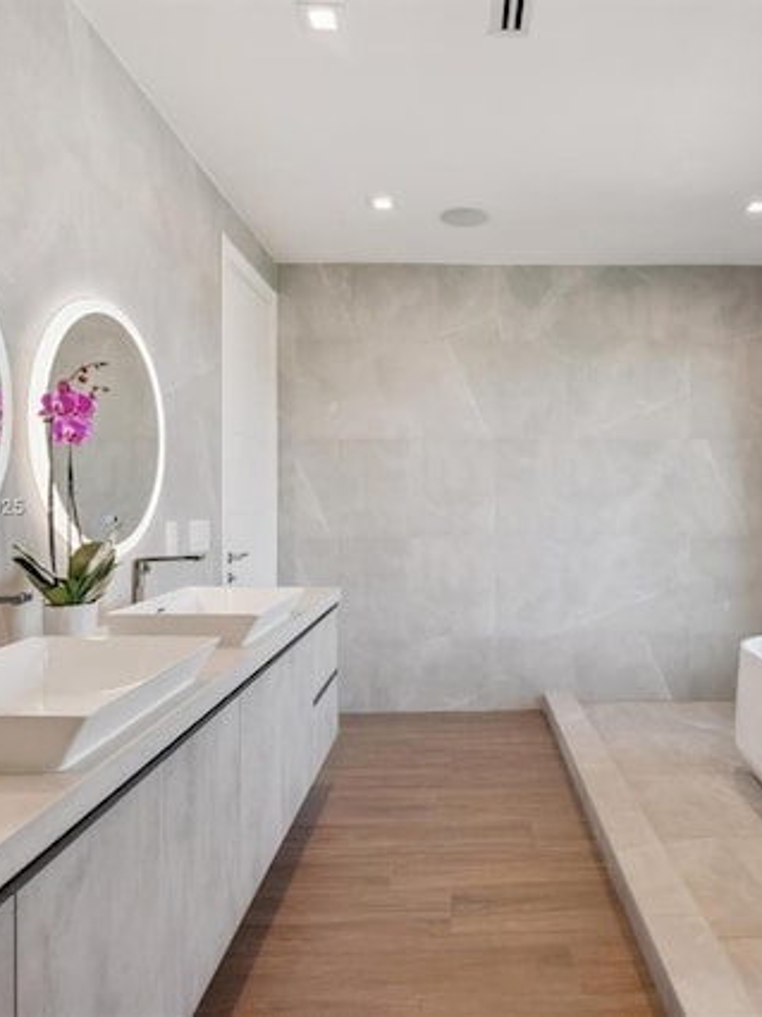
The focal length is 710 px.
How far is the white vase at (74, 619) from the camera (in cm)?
173.4
